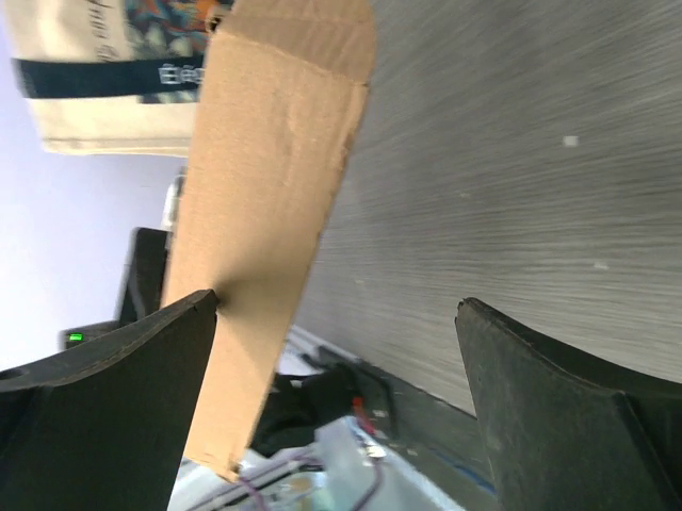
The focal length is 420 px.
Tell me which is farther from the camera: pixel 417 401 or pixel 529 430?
pixel 417 401

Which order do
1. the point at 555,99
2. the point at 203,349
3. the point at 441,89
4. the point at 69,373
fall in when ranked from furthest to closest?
the point at 441,89 > the point at 555,99 > the point at 203,349 > the point at 69,373

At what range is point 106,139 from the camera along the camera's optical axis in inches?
18.68

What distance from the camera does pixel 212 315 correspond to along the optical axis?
0.479 ft

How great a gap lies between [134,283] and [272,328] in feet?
0.490

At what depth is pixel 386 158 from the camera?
33.8 cm

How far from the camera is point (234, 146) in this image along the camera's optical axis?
126 millimetres

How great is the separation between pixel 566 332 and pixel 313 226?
174 mm

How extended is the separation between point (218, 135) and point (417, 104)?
197 mm

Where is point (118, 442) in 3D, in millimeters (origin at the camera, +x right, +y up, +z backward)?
(-47, -39, -86)

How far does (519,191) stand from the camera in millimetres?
232

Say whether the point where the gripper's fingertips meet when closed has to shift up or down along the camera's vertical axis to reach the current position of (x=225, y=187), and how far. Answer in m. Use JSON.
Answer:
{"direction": "up", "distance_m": 0.039}

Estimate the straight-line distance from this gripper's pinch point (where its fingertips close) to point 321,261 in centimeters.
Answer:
37.3

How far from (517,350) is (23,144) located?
763 millimetres

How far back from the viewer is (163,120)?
486mm

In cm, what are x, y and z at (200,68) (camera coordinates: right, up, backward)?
(-15.9, 20.9, -46.4)

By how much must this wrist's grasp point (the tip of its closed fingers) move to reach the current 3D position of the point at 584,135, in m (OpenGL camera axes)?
(0.115, 0.073, -0.042)

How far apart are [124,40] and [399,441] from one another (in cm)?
51.5

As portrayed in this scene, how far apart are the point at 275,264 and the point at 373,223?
0.837ft

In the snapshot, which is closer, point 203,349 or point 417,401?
point 203,349

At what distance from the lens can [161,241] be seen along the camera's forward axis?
0.277 meters

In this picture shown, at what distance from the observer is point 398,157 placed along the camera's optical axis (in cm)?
32.4

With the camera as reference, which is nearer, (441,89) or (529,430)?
(529,430)

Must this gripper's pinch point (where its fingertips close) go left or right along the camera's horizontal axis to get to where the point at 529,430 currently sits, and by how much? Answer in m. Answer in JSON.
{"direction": "right", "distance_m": 0.045}

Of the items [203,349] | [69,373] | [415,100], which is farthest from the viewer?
[415,100]

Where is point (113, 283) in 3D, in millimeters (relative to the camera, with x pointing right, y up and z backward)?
(-376, -47, -680)

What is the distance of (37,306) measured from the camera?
0.635 metres
